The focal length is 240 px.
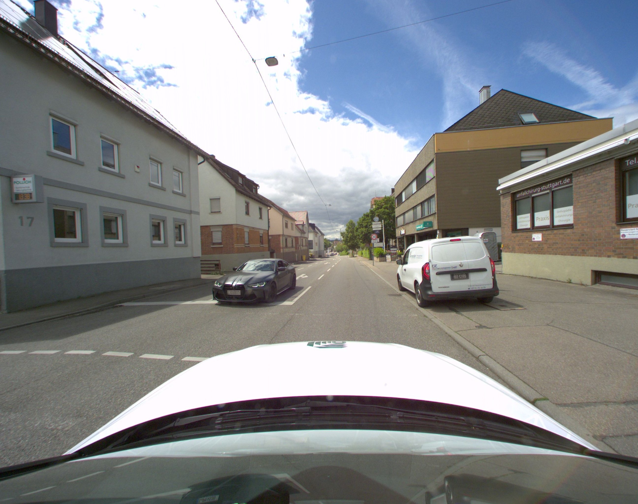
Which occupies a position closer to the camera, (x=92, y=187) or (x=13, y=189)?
(x=13, y=189)

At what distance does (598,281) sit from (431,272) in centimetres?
604

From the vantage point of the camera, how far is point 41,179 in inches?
289

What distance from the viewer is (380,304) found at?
7.17 m

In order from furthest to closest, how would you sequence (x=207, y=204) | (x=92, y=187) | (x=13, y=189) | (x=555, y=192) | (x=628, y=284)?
1. (x=207, y=204)
2. (x=92, y=187)
3. (x=555, y=192)
4. (x=13, y=189)
5. (x=628, y=284)

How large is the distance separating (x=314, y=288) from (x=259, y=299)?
3.90 m

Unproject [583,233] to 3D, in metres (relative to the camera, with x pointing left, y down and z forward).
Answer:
(-8.36, -0.54, 7.68)

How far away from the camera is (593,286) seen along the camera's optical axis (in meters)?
7.30

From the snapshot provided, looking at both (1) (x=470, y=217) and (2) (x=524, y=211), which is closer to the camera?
(2) (x=524, y=211)

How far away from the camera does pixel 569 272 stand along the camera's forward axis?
8222mm

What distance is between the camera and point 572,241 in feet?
26.4

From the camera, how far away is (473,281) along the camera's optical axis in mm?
5758

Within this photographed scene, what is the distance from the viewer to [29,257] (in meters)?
7.60

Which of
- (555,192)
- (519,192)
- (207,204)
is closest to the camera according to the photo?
(555,192)

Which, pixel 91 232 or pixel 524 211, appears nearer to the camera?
pixel 91 232

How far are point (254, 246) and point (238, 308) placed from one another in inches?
768

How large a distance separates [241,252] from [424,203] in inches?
734

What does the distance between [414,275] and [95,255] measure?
12072mm

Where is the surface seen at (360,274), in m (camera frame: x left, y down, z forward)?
(-2.59, 1.65, 16.60)

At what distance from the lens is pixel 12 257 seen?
7.22 m

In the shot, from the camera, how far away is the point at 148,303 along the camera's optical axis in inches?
341

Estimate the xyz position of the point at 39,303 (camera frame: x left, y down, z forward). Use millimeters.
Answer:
(9197, 1694, 7728)

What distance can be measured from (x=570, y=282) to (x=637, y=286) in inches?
71.3
